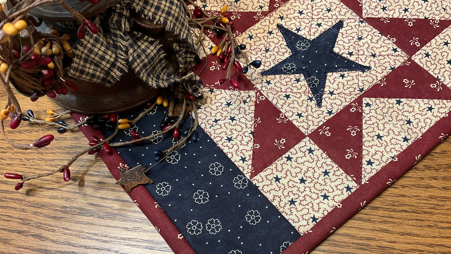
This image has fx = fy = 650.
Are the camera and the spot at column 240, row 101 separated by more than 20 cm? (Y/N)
Y
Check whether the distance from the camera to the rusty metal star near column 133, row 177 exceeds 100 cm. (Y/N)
N
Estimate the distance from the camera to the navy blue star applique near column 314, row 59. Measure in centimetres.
The camera sees the navy blue star applique near column 314, row 59 at a depth of 48.4 cm.
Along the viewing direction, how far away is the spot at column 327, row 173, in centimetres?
The camera sees the spot at column 327, row 173 at a depth of 44.2 cm.
